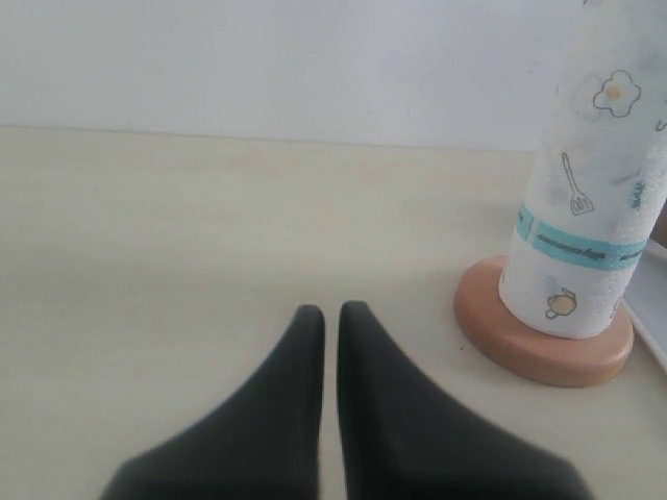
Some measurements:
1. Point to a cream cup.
I don't see a cream cup.
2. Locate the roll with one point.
595,208
